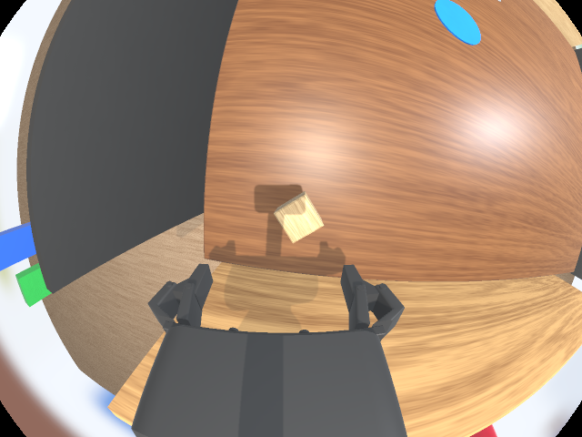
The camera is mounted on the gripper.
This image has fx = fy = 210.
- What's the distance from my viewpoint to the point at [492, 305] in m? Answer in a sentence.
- Its depth is about 0.269 m.
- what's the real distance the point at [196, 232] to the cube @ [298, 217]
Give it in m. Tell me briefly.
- Just about 1.071 m.
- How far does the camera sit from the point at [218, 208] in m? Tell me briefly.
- Roughly 0.265 m from the viewpoint.
